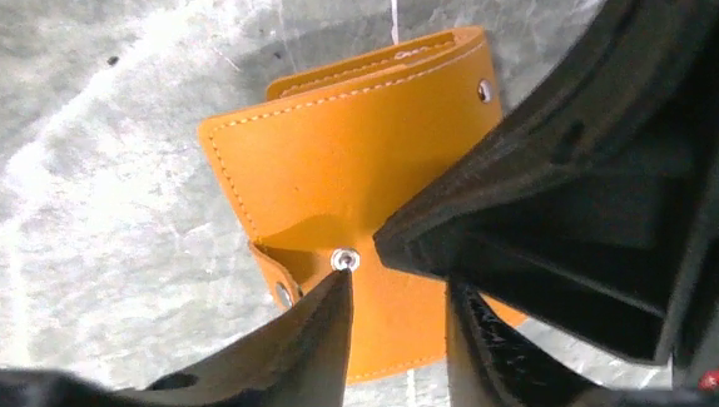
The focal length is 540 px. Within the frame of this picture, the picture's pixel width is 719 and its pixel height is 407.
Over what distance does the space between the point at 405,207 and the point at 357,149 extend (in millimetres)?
20

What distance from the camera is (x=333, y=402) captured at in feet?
0.426

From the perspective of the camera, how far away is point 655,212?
0.102 meters

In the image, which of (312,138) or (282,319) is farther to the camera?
(312,138)

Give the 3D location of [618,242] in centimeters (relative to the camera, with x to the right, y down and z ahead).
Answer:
(5.7, 0.8, 11.2)

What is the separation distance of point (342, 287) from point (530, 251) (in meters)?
0.051

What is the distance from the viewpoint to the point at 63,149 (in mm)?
172

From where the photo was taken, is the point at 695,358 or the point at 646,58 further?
the point at 695,358

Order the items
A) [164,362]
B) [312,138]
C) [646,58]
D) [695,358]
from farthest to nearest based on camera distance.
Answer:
[164,362] > [312,138] > [695,358] > [646,58]

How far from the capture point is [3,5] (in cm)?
15.3

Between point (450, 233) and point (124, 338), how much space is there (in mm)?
138

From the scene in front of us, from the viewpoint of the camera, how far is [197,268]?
195mm

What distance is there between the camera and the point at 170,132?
171 millimetres

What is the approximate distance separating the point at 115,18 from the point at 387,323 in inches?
4.68

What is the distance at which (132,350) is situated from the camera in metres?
0.210

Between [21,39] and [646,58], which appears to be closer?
[646,58]

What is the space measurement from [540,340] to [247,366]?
0.560 ft

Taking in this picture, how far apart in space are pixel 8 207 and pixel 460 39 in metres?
0.148

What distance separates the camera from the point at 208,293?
0.201 m

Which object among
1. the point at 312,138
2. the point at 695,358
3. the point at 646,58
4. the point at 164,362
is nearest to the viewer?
the point at 646,58

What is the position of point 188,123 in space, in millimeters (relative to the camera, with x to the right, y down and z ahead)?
(-51, -24, 170)

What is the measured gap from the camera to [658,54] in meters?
0.066

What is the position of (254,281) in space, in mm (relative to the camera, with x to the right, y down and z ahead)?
(-37, 28, 199)
